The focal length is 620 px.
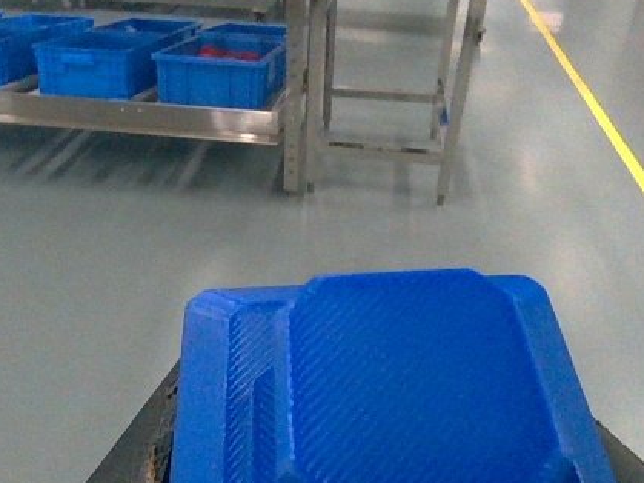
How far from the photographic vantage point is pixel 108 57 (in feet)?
6.26

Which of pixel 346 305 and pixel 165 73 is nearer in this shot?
pixel 346 305

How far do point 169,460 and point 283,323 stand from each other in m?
0.02

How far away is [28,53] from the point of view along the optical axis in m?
2.17

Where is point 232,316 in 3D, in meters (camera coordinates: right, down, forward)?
(-0.011, 0.009, 0.075)

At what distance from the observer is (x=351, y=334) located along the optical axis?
0.07 metres

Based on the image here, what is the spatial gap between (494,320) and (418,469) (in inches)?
0.77

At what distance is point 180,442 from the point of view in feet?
0.22

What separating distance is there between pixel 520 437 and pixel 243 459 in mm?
28

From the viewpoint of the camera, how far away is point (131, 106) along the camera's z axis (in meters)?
1.92

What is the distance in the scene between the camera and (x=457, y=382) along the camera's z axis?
67mm

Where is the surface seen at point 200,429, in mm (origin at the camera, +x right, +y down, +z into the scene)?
(-13, 21, 68)

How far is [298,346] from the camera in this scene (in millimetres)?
67

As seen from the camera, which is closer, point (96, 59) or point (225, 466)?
point (225, 466)

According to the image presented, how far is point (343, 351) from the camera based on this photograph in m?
0.07

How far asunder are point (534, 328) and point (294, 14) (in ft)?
6.16

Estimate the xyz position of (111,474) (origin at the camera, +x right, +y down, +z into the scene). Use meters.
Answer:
(-0.023, 0.026, 0.068)

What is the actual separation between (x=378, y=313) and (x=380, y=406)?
11 millimetres

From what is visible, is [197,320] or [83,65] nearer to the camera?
[197,320]

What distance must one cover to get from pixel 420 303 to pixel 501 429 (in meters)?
0.02

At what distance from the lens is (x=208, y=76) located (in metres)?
1.87
